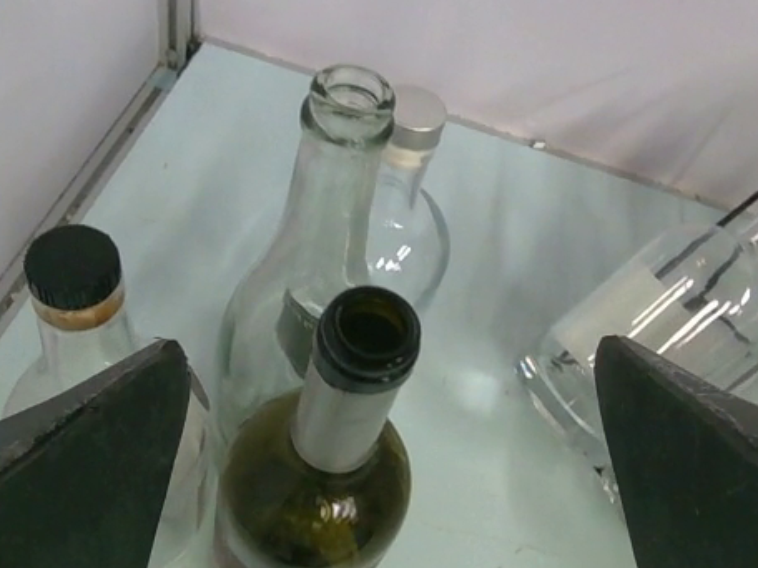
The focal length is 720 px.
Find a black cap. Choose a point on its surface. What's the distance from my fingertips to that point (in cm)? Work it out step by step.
Where the fingertips would meet: at (383, 349), depth ≈ 14.9 cm
Black cap: at (70, 261), depth ≈ 22.3 cm
Forward = object depth - fingertip depth = 22.3 - 14.9 = 7.4 cm
Right of the fingertips ≈ -9.9 cm
Down from the fingertips ≈ -1.8 cm
Total distance = √(forward² + right² + down²) = √(7.4² + (-9.9)² + (-1.8)²) = 12.5 cm
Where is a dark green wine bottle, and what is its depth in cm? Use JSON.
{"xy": [315, 482], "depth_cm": 24.2}
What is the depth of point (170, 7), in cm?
68.7
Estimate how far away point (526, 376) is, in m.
0.464
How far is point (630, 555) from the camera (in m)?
0.475
